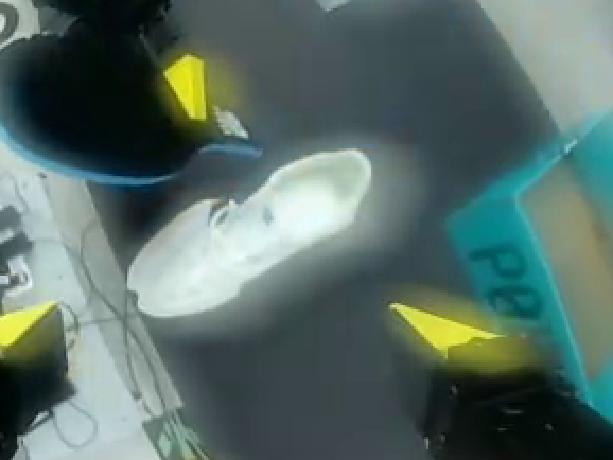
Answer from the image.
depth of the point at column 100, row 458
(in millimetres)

Approximately 1082 millimetres.

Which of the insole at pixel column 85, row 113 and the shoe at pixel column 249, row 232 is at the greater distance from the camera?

The shoe.

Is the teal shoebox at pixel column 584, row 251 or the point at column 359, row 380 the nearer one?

The point at column 359, row 380.

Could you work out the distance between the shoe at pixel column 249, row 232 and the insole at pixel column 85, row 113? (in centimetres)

Approximately 25.0 centimetres.

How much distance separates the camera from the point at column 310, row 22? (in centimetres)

Approximately 60.0 centimetres.

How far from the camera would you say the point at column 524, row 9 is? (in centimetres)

Approximately 179.8 centimetres.

